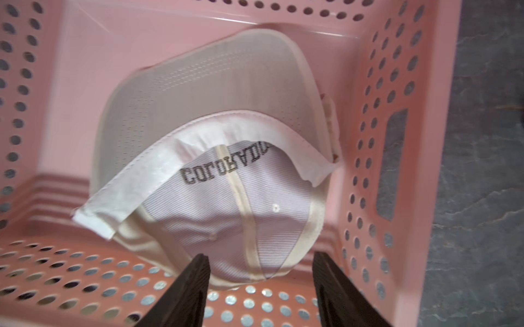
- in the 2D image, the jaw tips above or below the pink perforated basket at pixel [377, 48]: below
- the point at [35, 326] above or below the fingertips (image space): below
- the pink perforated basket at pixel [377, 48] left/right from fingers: right 98 mm
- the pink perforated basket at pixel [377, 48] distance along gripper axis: 115 mm
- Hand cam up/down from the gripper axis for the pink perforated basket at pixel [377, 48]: up
